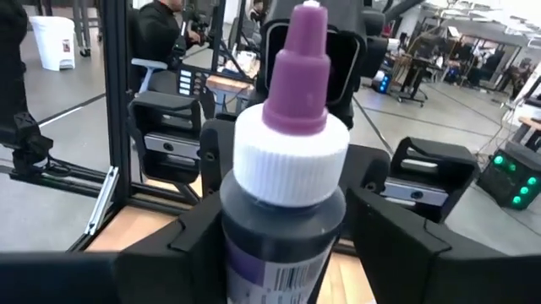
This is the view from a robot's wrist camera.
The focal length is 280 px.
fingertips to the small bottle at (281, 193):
44 millimeters
